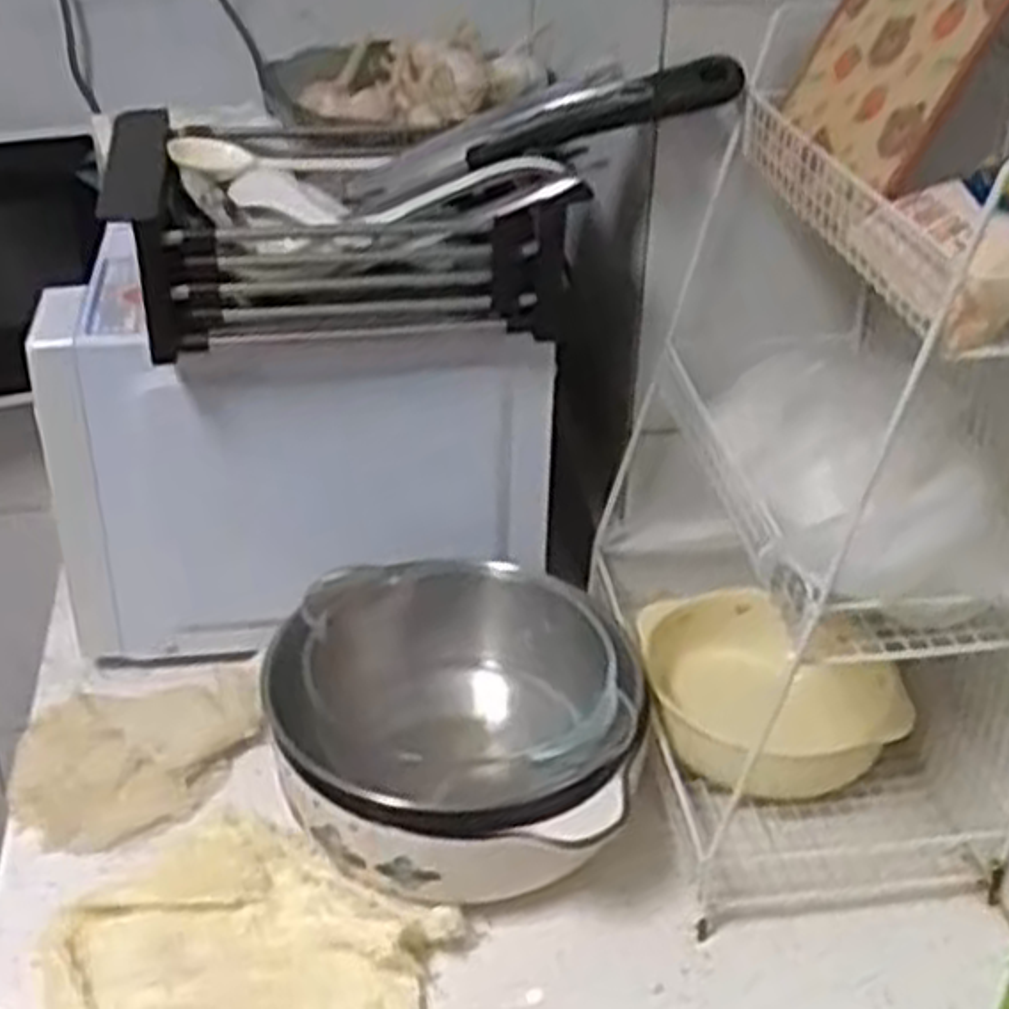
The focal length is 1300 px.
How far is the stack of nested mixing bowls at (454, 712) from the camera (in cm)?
78.5
